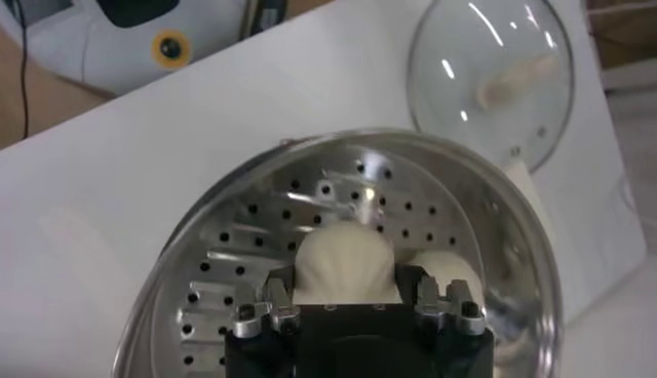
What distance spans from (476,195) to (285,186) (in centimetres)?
15.2

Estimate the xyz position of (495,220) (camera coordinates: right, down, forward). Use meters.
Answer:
(0.131, 0.020, 0.269)

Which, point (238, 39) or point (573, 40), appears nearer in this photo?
point (573, 40)

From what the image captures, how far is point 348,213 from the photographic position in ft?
0.884

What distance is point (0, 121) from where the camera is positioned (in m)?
0.807

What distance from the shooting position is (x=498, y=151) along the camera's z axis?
1.611 ft

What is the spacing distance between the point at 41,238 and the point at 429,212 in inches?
14.71

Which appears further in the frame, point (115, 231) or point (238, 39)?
point (238, 39)

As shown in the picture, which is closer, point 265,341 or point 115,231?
point 265,341

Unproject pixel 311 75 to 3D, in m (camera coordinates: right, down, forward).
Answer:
(-0.023, -0.142, 0.400)

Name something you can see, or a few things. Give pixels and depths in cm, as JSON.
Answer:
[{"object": "holed tray", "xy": [246, 247], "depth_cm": 24.6}, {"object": "bun", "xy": [344, 264], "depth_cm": 21.6}]

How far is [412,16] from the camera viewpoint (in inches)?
17.07

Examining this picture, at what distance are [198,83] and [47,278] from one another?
0.249 metres

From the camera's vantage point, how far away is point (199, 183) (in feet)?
1.215

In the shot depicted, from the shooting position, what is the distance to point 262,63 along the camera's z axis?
1.255 feet

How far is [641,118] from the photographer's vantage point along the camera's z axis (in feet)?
3.290

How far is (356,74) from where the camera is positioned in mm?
417

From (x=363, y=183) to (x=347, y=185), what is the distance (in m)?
0.014
